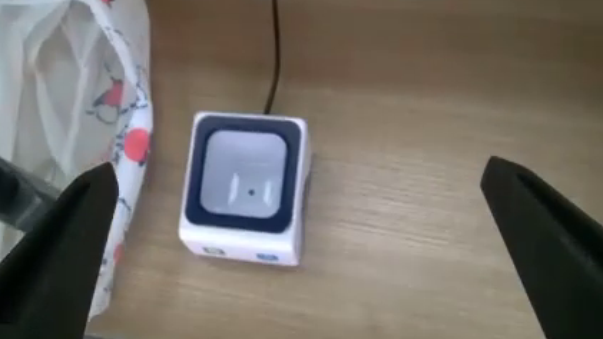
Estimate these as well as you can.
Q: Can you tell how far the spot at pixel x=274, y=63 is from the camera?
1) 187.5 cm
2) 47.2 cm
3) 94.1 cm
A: 2
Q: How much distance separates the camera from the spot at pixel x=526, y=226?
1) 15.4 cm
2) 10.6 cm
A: 2
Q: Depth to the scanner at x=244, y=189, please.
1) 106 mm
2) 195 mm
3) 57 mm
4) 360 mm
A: 4
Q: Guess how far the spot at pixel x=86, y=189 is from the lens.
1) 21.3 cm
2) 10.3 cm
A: 2
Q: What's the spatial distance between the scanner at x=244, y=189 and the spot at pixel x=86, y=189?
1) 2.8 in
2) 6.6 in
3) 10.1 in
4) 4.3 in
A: 3
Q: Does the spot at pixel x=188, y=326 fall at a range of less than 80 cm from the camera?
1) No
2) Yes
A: 2
